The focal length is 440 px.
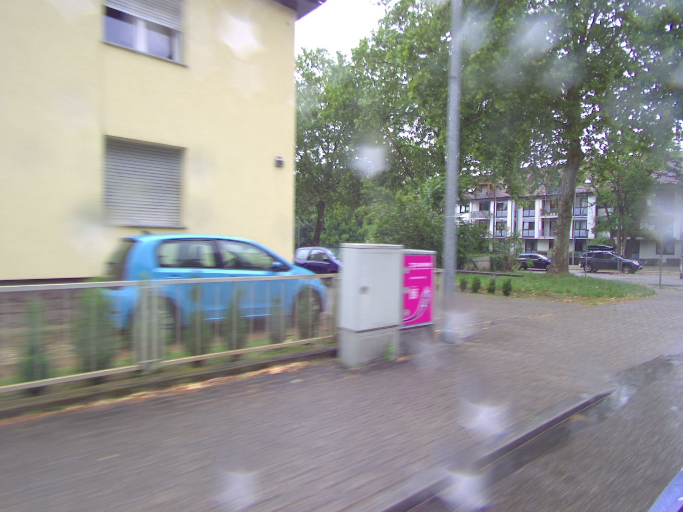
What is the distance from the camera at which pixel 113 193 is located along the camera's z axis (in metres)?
7.87

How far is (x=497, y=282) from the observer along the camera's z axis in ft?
46.2

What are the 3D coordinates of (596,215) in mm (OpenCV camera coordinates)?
(27833, -4283, 47189)

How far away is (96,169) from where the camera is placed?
7410 millimetres

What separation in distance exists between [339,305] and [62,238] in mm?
4889

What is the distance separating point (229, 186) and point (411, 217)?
1131cm

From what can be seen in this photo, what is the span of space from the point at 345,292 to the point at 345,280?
13 cm

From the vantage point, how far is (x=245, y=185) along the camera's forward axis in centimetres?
928

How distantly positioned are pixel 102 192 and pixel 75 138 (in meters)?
0.90

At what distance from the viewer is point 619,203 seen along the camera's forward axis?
45.3 m

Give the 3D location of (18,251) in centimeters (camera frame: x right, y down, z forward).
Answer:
(-495, -6, 676)

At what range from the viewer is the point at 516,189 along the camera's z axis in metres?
30.2

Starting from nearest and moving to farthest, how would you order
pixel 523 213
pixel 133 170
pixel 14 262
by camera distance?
1. pixel 14 262
2. pixel 133 170
3. pixel 523 213

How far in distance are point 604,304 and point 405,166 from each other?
20.0m

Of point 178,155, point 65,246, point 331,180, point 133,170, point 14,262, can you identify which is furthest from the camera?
point 331,180

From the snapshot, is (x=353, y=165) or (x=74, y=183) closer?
(x=74, y=183)

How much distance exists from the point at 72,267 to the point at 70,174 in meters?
1.46

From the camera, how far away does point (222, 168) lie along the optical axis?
892 cm

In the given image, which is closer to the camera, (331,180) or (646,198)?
(331,180)

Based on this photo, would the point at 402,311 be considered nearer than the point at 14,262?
Yes

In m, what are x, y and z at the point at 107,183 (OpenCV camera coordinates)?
(-4.14, -1.24, 7.78)

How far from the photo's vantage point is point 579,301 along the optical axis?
1136cm

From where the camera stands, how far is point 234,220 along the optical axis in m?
9.14
